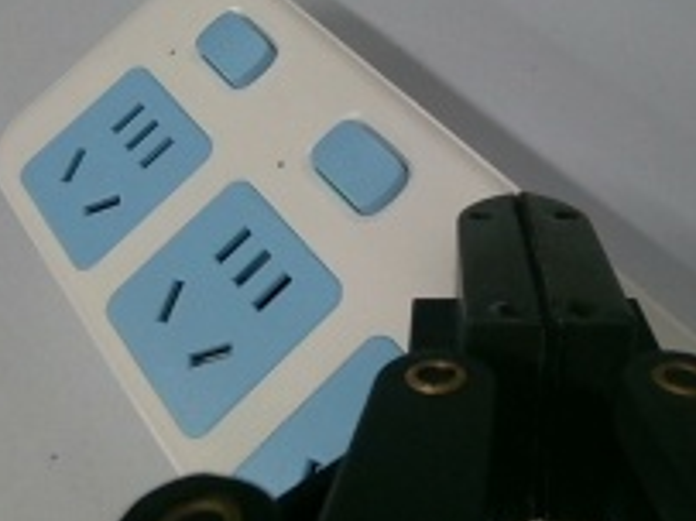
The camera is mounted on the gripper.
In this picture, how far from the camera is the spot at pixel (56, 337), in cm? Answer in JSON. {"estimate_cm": 18.1}
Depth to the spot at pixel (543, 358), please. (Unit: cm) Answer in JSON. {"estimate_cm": 7.4}
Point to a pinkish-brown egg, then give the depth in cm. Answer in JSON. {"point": null, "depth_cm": null}
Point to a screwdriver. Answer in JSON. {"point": null}
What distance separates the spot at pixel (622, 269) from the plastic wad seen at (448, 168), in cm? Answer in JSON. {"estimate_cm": null}
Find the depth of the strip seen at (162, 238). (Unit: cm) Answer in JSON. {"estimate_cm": 14.1}
